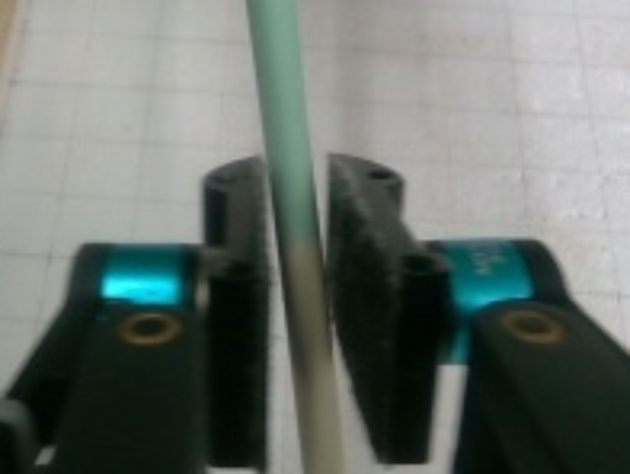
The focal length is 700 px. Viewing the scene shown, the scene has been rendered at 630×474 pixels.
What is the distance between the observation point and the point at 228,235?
87 millimetres

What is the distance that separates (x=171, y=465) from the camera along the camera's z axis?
2.03 inches

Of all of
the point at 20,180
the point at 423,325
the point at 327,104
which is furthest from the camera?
the point at 327,104

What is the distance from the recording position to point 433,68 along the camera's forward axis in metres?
0.236

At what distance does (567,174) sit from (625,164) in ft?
0.063

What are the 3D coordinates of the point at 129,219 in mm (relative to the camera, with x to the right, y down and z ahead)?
(-57, -5, 206)

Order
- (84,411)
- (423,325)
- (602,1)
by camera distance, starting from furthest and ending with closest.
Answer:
(602,1) → (423,325) → (84,411)

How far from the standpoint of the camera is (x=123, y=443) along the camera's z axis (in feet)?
0.176

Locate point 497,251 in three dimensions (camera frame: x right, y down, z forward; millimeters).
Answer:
(21, 2, 86)

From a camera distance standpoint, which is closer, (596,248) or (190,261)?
(190,261)

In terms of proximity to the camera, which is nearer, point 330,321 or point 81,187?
point 330,321

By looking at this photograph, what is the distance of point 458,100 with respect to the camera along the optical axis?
0.763 ft

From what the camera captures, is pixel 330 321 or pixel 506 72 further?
pixel 506 72

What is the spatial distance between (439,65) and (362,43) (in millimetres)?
27

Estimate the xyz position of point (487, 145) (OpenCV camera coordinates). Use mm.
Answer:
(54, -29, 228)

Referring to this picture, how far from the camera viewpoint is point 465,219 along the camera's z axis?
219 mm

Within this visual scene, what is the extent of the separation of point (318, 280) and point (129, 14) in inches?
6.55

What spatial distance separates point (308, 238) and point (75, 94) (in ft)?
0.488

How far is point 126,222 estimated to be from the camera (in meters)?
0.206

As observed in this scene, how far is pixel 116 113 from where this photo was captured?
217 mm

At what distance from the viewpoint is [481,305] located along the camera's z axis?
0.076 metres
